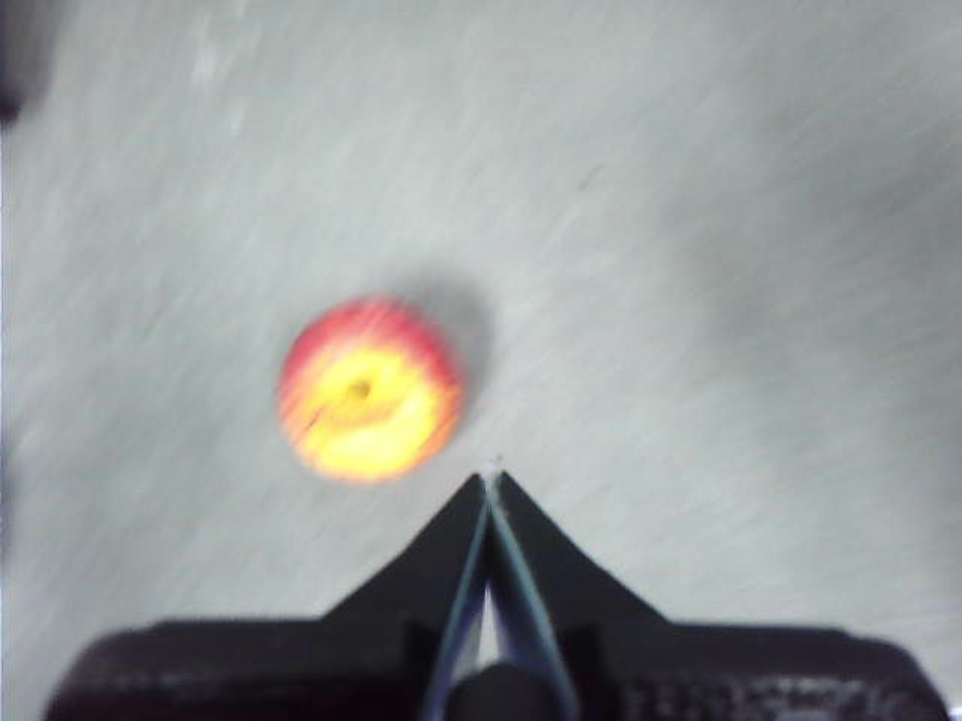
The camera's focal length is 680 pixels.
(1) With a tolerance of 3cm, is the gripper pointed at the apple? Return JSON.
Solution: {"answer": false}
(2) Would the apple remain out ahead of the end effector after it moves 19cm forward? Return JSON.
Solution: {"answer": false}
